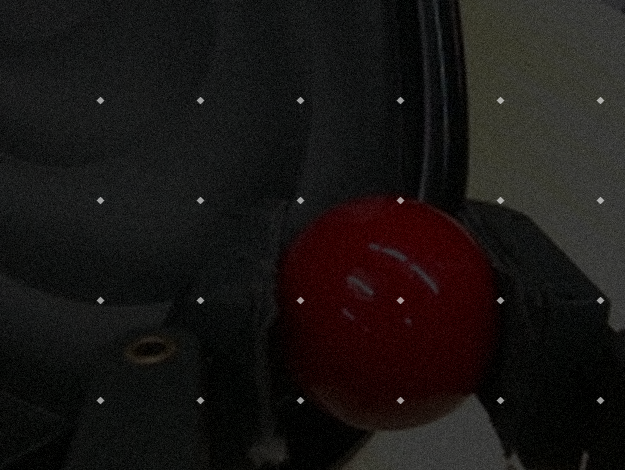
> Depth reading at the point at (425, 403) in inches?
3.3 inches
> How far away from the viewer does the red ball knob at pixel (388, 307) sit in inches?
3.2 inches
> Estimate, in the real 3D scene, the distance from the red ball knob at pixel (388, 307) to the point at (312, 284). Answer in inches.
0.5 inches
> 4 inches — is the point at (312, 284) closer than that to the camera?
yes
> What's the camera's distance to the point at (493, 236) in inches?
3.7 inches
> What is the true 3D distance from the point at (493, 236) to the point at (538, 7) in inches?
12.4 inches
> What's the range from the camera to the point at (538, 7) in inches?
14.1 inches
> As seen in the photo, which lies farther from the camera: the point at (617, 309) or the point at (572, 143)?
the point at (572, 143)
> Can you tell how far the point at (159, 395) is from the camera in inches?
2.5 inches
